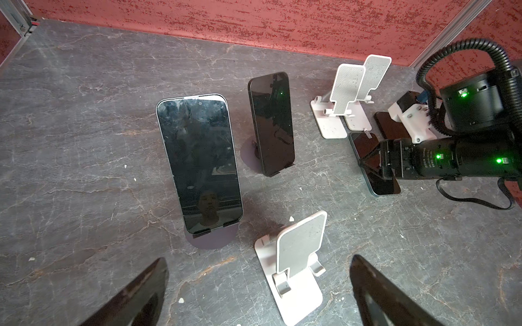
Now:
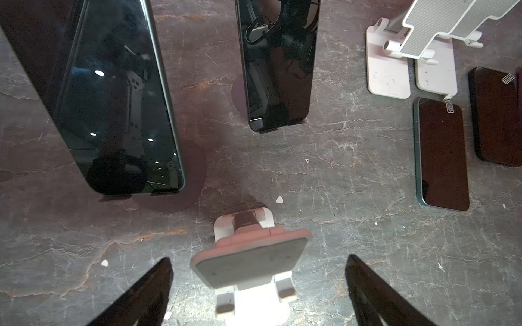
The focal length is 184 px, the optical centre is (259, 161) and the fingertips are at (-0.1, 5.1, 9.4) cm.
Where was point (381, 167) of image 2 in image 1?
[346, 182]
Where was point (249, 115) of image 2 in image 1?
[263, 165]
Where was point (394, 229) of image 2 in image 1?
[367, 219]
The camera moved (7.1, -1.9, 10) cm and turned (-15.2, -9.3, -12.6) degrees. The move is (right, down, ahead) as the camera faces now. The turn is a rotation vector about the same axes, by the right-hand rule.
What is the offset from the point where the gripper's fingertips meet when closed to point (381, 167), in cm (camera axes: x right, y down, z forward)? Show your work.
Match in image 1: (346, 182)
Lens distortion: small, but non-square pixels can throw off triangulation
Estimated depth ≈ 24.8 cm
Right of the camera = (x - centre x) · depth / focal length = (381 - 259) · 24.8 / 184 = 16.4 cm
Down from the camera = (y - centre y) · depth / focal length = (167 - 161) · 24.8 / 184 = 0.8 cm
Offset = (right, down, depth) - fingertips = (16.4, 0.8, 24.8) - (-0.1, 5.1, 9.4) = (16.5, -4.3, 15.4) cm
If I closed now, would that point be between the fingertips? no
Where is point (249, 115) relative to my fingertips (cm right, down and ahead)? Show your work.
Match in image 1: (263, 165)
Lens distortion: small
Corrected for the turn = (263, 165) rotated by (15.2, 9.3, 12.6) degrees = (298, 119)
Shift in x = 298 - 249 = 49 px
Pixels from centre = 298 - 259 = 39 px
Depth = (focal length · move right - pixels from centre · move ahead) / shift = (184 · 7.1 - 39 · 10) / 49 = (1306.4 - 390) / 49 = 916.4 / 49 = 18.7 cm
Right of the camera ≈ -1.0 cm
Down from the camera ≈ -4.4 cm
Offset = (right, down, depth) - fingertips = (-1.0, -4.4, 18.7) - (-0.1, 5.1, 9.4) = (-0.9, -9.5, 9.3) cm
If I closed now, would that point be between the fingertips? no
